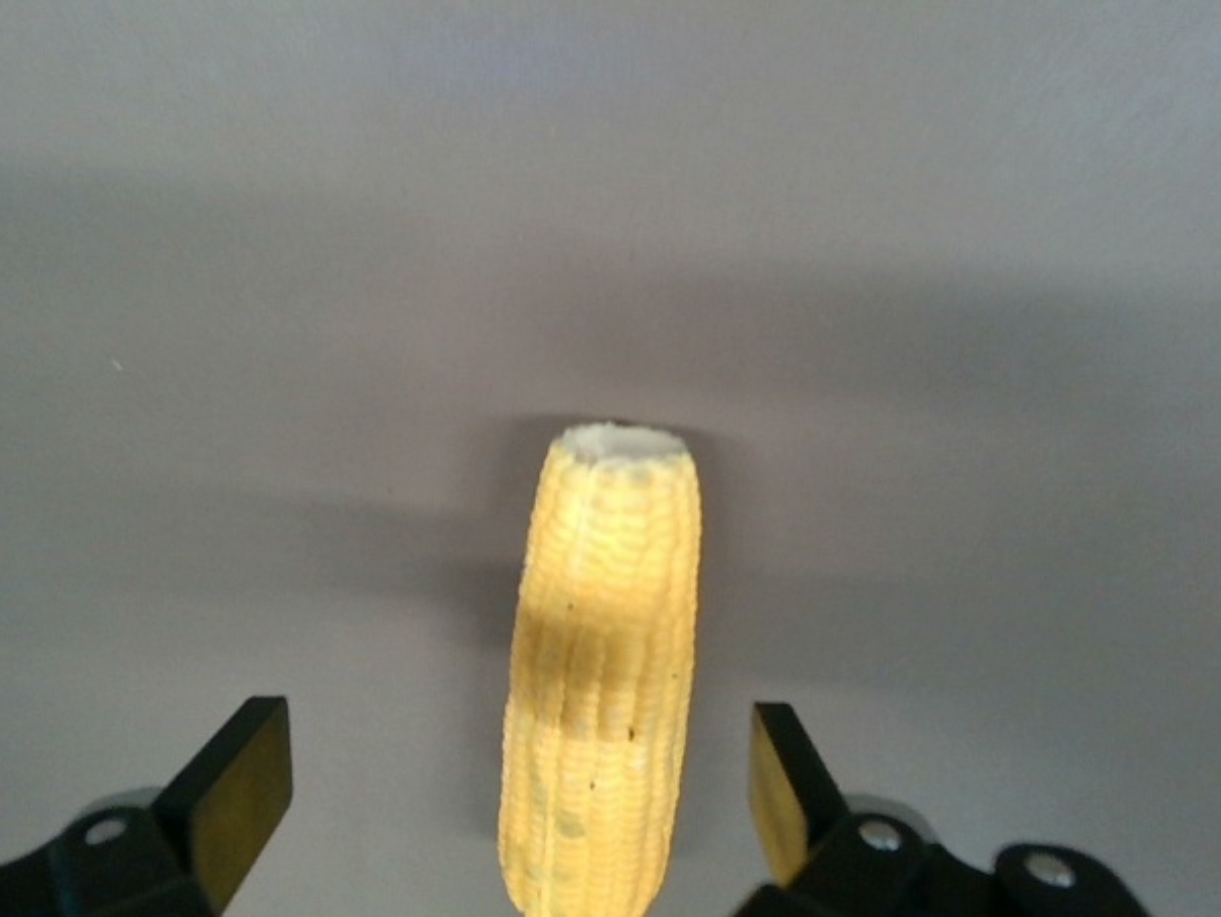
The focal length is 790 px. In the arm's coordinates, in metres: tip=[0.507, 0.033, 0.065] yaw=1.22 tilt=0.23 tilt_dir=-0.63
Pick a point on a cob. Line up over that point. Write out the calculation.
Cob: at (599, 664)
Going straight down, the gripper lands at: (539, 646)
Error right in the picture ≈ 0.015 m
Error up in the picture ≈ -0.002 m
Picture right, in the arm's axes = (cos(yaw), sin(yaw)) = (cos(1.22), sin(1.22)) = (0.344, 0.939)
Picture up, in the arm's axes = (-sin(yaw), cos(yaw)) = (-0.939, 0.344)
Move = error right × picture right + error up × picture up = 0.015 × (0.344, 0.939) + (-0.002) × (-0.939, 0.344) = (0.007, 0.013) m
Target = tip + move = (0.507, 0.033) + (0.007, 0.013) = (0.514, 0.046) m
Distance to move = √(0.007² + 0.013²) = 0.015 m
Lined up before moving (within 0.02 m)? 0.015 < 0.02, so yes
